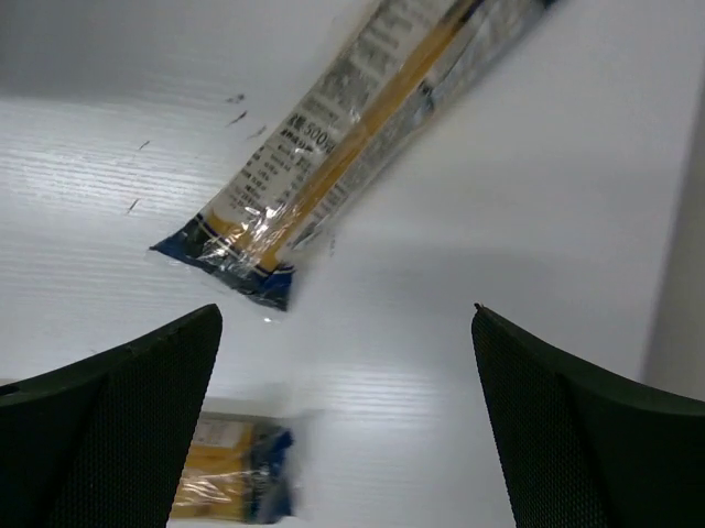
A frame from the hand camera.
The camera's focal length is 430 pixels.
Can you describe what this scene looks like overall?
A long, clear pack with a printed label, a yellow strip and a blue end lies diagonally on a white surface. Part of another yellow and blue pack shows near the bottom left. Dark gripper parts reach in from the lower sides, and there are a few small dark marks on the surface.
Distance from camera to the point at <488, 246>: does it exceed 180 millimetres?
Yes
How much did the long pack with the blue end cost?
Can't tell from the photo.
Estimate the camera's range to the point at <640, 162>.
Approx. 295 millimetres
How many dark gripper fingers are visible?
Two.
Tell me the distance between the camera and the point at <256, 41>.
Approx. 256 millimetres
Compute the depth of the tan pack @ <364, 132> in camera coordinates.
Approx. 236 millimetres
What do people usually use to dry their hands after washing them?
A towel.
